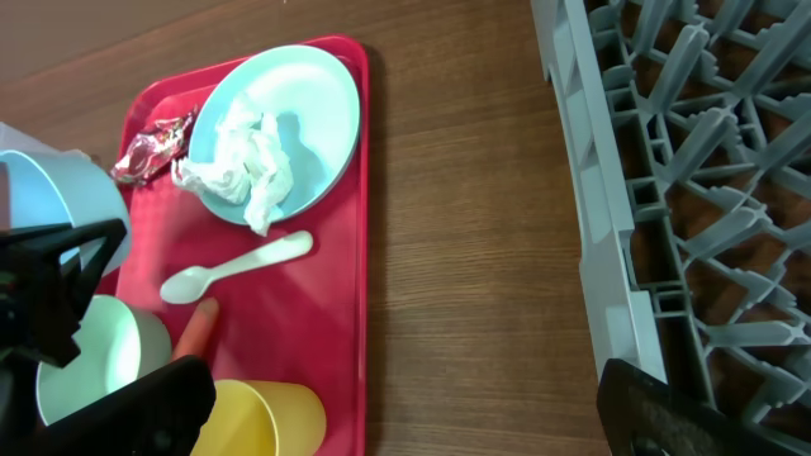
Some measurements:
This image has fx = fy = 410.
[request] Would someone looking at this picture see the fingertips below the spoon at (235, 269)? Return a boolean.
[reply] True.
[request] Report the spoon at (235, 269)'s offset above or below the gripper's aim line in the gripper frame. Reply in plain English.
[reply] The TCP, moving up or down in gripper coordinates to center on the spoon at (235, 269), needs to go 117 millimeters down.
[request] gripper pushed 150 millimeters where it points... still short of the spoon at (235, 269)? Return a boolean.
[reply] True
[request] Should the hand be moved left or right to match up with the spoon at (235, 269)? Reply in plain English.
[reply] Aligning the TCP with the spoon at (235, 269) requires a shift to the left.
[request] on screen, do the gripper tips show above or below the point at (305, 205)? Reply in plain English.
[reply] The gripper tips appear below the point at (305, 205) in the photo.
